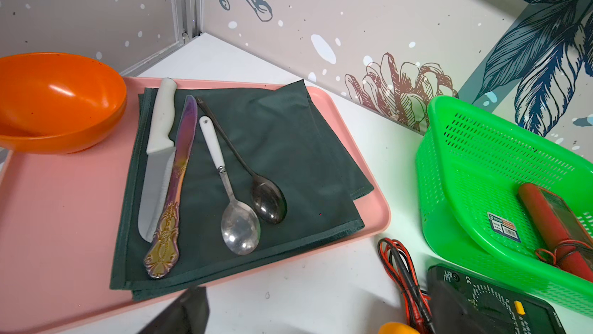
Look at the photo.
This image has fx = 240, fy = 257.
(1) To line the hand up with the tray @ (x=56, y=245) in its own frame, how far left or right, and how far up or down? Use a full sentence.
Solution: The alignment correction needed for the tray @ (x=56, y=245) in the gripper's frame is 21.8 centimetres to the left and 6.2 centimetres down.
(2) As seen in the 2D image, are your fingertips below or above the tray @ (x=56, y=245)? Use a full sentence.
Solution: In the 2D image, the fingertips are below the tray @ (x=56, y=245).
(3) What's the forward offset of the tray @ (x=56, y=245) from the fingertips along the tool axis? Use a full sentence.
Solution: Ignoring sideways offset, the tray @ (x=56, y=245) is ahead of the fingertips along the tool axis by 8.4 centimetres.
